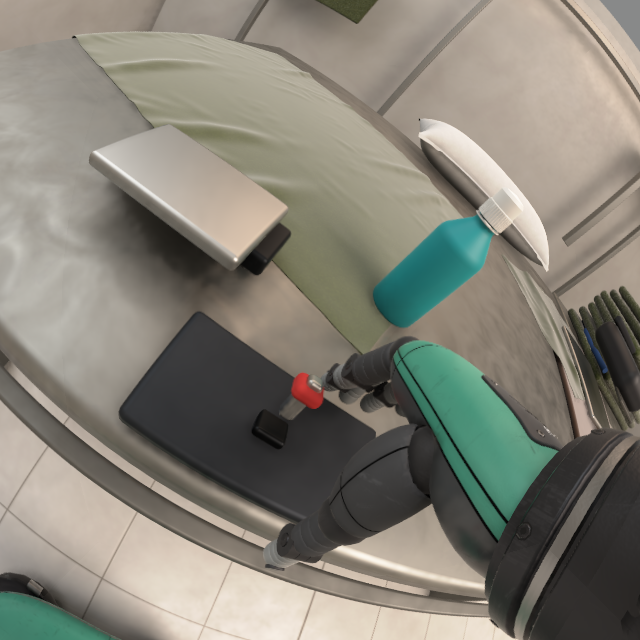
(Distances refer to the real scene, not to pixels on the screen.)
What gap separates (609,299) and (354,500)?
5.616 ft

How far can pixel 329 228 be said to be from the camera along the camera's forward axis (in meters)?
0.397

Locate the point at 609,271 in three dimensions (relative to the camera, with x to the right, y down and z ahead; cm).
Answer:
(217.0, -36.3, 177.6)

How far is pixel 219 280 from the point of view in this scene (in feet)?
0.845

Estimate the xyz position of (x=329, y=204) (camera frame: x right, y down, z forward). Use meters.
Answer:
(0.013, -0.159, 0.434)

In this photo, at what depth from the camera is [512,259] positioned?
109.5cm

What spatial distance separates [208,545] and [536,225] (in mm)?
1392

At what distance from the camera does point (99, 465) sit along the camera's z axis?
0.170m

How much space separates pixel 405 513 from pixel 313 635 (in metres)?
1.111

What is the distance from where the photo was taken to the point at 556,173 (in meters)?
1.556

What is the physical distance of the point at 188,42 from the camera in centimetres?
56.0

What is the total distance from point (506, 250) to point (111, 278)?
1280 millimetres

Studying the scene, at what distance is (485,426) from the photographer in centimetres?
7.7

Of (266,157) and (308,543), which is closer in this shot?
(308,543)

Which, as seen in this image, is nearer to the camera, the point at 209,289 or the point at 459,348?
the point at 209,289

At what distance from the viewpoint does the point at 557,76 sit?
1176 mm

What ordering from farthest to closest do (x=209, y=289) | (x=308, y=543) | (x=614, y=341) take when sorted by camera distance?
(x=614, y=341)
(x=209, y=289)
(x=308, y=543)

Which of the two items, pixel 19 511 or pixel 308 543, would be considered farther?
pixel 19 511

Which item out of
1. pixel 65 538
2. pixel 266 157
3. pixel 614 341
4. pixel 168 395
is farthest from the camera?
pixel 614 341

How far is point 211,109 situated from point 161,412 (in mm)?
455

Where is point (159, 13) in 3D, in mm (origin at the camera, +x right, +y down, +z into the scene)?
(-1175, -2244, 1450)

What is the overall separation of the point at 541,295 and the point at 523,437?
4.061ft

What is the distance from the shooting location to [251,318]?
10.10 inches
